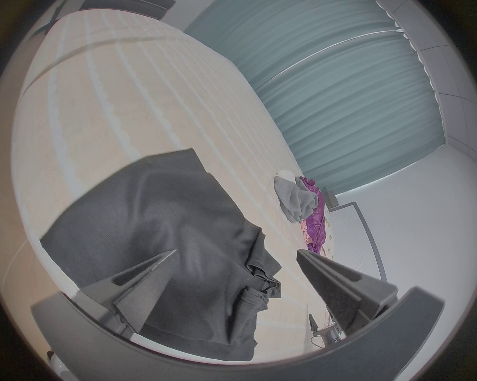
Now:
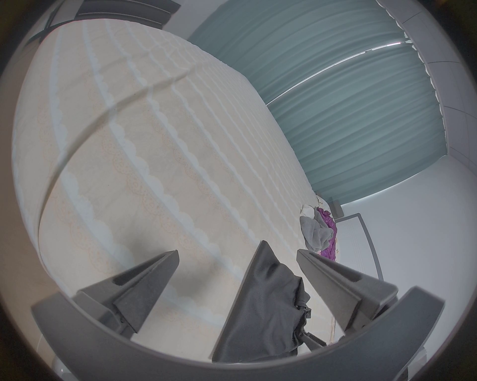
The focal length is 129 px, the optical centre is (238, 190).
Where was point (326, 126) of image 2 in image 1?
[317, 110]
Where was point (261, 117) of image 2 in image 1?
[239, 87]
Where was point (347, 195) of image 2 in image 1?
[342, 184]
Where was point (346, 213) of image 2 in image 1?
[340, 202]
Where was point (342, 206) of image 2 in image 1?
[337, 196]
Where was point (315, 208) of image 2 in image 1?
[297, 177]
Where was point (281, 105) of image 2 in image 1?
[271, 90]
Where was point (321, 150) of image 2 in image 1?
[313, 135]
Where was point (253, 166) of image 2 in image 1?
[204, 100]
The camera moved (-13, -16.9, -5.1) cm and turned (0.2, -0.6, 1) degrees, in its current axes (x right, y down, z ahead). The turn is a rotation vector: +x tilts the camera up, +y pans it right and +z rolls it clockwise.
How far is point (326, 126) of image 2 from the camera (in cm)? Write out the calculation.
Match in image 1: (317, 110)
Lens distortion: too large to triangulate
Depth ≈ 118.7 cm
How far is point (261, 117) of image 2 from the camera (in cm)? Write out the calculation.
Match in image 1: (239, 87)
Lens distortion: too large to triangulate
Depth ≈ 66.7 cm
